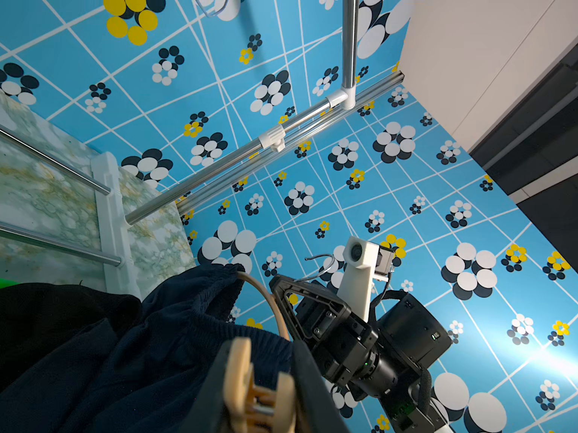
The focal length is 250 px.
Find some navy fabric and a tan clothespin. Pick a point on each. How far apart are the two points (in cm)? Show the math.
Navy fabric: pixel (137, 392), depth ~ 19.0 cm
Tan clothespin: pixel (263, 410), depth ~ 7.2 cm
Difference in the image plane ~ 11.9 cm
Depth difference = 19.0 - 7.2 = 11.8 cm
Straight-line distance = sqrt(difference in the image plane**2 + depth difference**2) = sqrt(11.9**2 + 11.8**2) = 16.8 cm
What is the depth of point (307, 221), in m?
0.869
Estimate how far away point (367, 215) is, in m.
0.823
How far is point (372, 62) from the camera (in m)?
0.831
